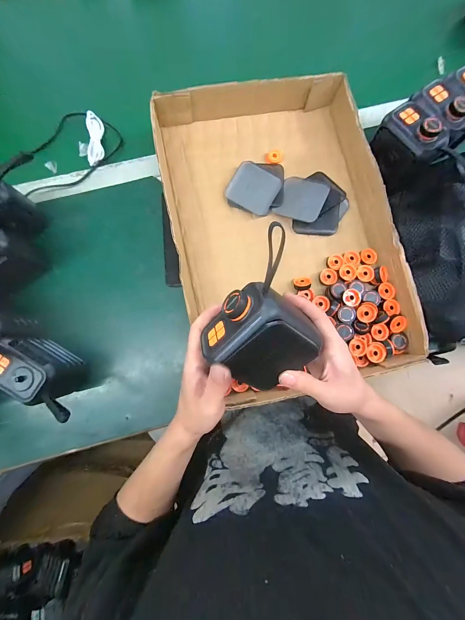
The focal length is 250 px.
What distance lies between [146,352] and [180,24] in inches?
33.91

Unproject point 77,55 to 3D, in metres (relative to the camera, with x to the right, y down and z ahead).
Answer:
(-0.384, -0.631, 0.631)

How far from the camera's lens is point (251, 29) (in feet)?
2.225

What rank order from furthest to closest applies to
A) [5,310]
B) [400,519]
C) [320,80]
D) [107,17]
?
1. [107,17]
2. [320,80]
3. [5,310]
4. [400,519]

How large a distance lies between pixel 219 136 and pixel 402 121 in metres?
0.269

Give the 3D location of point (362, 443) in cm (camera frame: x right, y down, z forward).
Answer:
(16.8, 17.2, 32.7)

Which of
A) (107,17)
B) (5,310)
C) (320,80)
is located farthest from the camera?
(107,17)

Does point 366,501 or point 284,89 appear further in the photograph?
point 284,89

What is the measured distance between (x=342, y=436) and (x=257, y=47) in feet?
3.193

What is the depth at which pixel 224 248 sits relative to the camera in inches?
15.90

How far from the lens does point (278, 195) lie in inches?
16.14

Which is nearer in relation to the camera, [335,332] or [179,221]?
[335,332]

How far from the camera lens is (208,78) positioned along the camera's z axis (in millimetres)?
756

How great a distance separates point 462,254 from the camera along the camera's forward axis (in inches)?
13.84

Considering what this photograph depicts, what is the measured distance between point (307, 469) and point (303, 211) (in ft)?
1.161

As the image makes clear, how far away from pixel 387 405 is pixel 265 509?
169 millimetres

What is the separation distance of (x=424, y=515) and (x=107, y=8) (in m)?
1.085

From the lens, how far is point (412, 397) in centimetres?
111.8

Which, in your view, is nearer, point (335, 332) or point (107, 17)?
point (335, 332)

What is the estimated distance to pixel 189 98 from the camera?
38.8 centimetres

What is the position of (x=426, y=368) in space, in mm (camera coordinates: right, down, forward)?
(839, 252, 1100)

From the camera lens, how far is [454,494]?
0.811ft

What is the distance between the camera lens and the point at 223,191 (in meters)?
0.414
